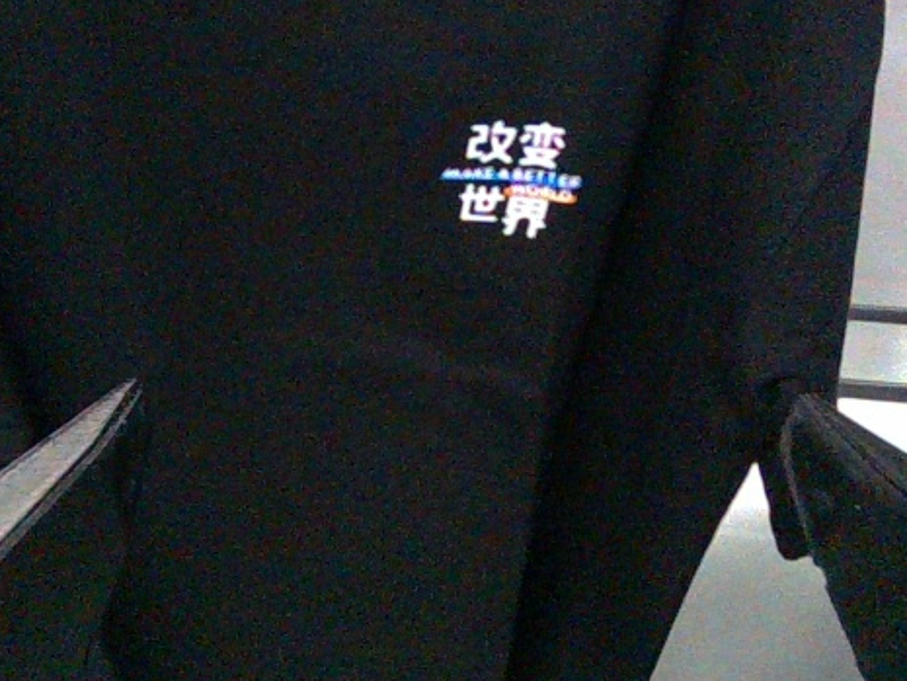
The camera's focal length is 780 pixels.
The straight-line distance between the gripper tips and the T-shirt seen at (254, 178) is 19.6 cm.
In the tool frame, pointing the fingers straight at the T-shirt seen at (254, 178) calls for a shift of 5.9 cm left and 4.5 cm down.
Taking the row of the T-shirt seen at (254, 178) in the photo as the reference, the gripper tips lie below it.
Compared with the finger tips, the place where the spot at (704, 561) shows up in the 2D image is lower.
